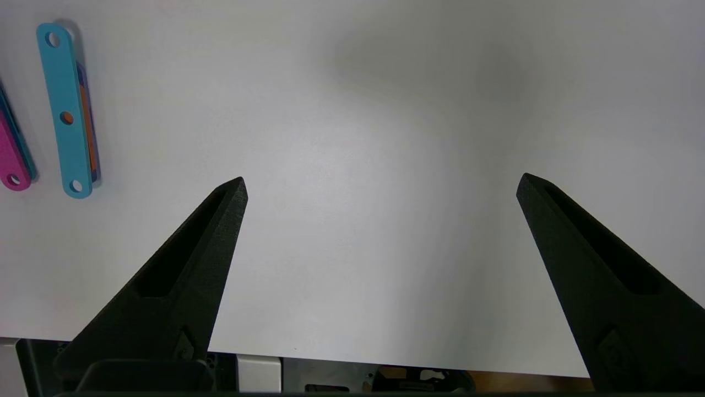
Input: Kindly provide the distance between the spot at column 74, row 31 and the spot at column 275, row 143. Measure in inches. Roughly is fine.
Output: 6 inches
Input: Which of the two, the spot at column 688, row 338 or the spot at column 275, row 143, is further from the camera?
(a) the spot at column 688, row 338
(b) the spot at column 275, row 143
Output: b
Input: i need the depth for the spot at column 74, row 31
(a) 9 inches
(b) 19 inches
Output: a
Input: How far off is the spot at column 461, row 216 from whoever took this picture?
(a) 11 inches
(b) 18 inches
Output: a
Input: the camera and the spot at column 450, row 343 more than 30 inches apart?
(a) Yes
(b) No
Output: b
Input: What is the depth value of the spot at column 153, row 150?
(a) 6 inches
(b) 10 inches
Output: b
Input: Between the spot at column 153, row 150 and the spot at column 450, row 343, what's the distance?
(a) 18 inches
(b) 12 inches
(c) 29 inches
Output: b
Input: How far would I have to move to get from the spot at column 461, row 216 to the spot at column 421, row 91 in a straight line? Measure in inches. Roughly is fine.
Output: 4 inches
